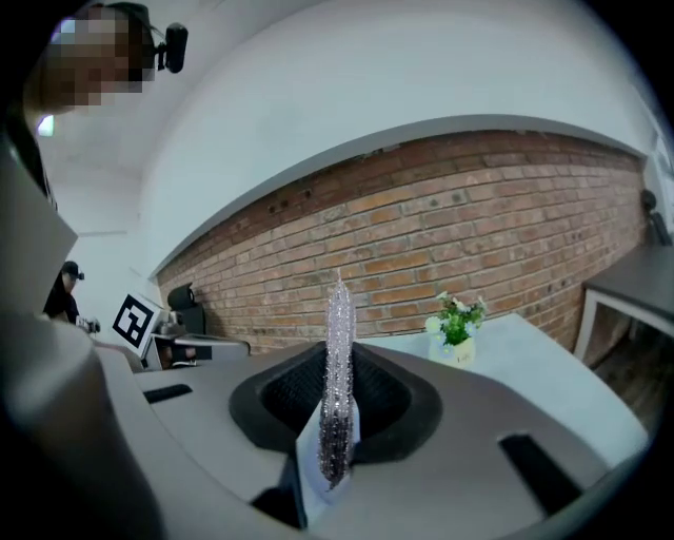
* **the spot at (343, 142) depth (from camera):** 410 mm.
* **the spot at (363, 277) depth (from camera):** 581 mm.
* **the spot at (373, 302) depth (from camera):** 580 mm.
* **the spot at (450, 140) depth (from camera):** 422 mm.
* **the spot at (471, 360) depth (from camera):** 301 mm.
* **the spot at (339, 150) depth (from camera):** 441 mm.
